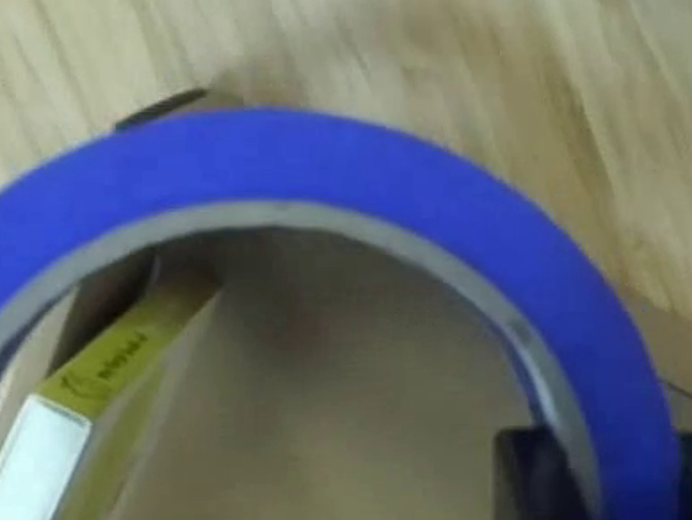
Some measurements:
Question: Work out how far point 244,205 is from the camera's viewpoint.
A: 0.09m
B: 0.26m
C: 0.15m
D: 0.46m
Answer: C: 0.15m

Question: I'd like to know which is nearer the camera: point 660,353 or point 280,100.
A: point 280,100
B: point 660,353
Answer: B: point 660,353

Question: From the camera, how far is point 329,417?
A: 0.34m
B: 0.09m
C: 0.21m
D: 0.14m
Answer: A: 0.34m

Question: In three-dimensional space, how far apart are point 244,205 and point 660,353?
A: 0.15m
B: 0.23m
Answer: A: 0.15m

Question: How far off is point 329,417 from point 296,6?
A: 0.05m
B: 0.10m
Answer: B: 0.10m

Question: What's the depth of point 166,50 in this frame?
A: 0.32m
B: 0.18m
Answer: A: 0.32m

